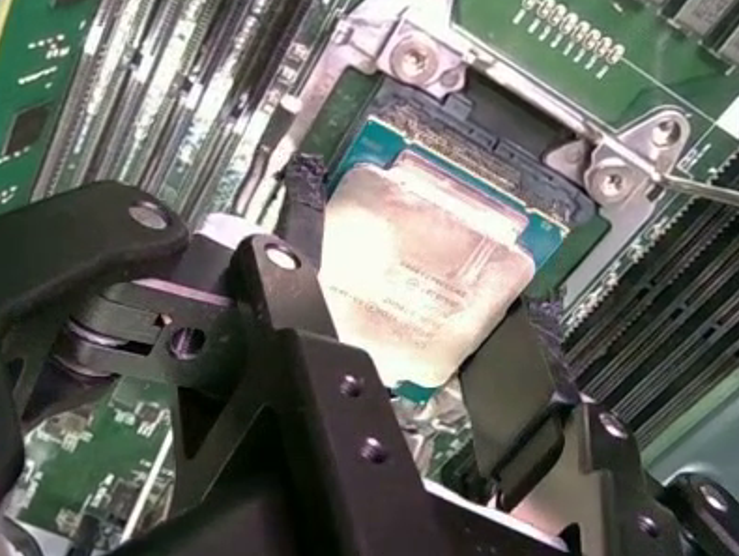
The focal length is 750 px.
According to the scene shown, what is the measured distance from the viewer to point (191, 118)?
0.148 m

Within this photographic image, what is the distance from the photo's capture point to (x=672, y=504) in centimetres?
11.2

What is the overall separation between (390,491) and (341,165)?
3.17 inches

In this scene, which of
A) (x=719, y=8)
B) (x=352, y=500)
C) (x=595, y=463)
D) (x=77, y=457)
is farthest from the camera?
(x=77, y=457)

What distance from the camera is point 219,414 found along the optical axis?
0.099 meters

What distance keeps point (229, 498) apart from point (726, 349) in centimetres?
14.3

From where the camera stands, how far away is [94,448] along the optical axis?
0.657 ft

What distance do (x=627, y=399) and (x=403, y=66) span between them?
0.333 feet

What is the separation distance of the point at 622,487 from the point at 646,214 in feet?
0.247

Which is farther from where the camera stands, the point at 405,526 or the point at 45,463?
the point at 45,463

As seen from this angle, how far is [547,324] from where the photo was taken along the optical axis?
0.145m

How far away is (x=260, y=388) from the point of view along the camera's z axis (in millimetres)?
90

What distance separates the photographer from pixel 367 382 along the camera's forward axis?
0.086 m

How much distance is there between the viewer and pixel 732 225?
16.1cm

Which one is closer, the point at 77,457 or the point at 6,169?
the point at 6,169

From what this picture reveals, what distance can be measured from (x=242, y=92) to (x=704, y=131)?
0.091 m

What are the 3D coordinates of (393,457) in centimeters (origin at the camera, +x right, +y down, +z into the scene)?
(0.3, 1.9, 7.7)

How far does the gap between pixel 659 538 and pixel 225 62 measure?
10.9 centimetres

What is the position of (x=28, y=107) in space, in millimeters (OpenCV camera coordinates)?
(-60, -30, 132)

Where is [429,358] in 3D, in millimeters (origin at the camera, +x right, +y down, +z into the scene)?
(12, 17, 153)

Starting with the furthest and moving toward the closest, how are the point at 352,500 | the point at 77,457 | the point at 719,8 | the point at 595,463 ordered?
the point at 77,457 → the point at 719,8 → the point at 595,463 → the point at 352,500

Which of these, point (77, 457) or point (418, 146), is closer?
point (418, 146)

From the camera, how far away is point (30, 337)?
0.082 meters
